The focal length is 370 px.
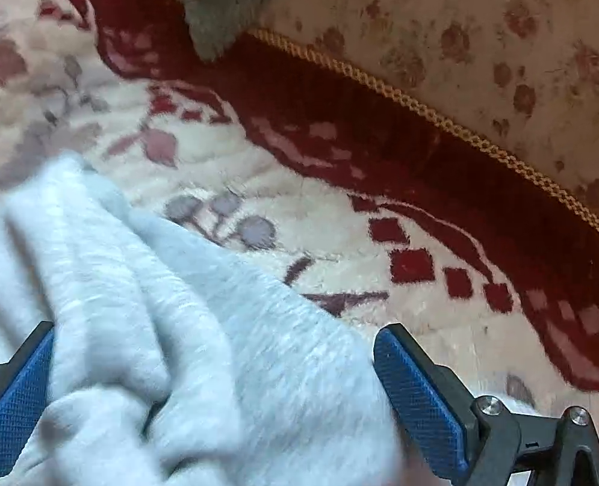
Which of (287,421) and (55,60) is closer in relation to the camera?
(287,421)

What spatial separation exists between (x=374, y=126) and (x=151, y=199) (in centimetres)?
18.8

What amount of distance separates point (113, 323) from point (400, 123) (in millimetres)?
261

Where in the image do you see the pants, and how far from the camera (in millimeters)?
(130, 320), 103 millimeters

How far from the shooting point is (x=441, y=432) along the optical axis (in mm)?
75

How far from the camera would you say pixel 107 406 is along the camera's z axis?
0.087m

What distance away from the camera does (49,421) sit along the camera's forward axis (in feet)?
0.265

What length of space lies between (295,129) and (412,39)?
12.7 centimetres

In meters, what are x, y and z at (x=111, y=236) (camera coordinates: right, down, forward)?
(-0.068, -0.002, 0.123)

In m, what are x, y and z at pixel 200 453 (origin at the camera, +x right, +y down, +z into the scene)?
(-0.025, 0.060, 0.089)

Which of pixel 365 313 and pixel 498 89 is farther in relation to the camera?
pixel 498 89

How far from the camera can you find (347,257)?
0.734 feet

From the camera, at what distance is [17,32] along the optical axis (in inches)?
12.25

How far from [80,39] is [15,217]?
36.6 centimetres

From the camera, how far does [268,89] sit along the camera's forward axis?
1.079 feet

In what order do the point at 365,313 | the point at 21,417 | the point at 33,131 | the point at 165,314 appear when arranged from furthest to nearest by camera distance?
the point at 33,131
the point at 365,313
the point at 165,314
the point at 21,417

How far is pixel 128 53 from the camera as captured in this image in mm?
372

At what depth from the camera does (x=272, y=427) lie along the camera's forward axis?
0.334 ft
